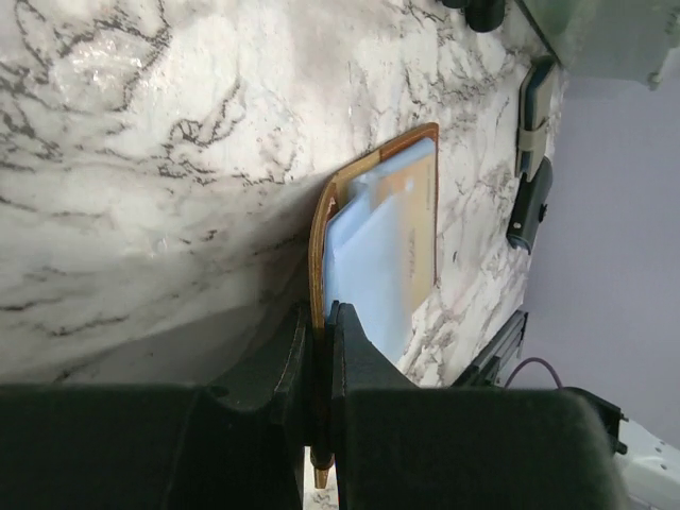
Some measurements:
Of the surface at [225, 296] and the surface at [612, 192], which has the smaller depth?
the surface at [225, 296]
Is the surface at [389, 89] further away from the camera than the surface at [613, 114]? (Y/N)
N
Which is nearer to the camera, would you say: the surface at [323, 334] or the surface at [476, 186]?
the surface at [323, 334]
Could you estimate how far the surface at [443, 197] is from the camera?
10.9 inches
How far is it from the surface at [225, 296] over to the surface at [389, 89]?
4.7 inches
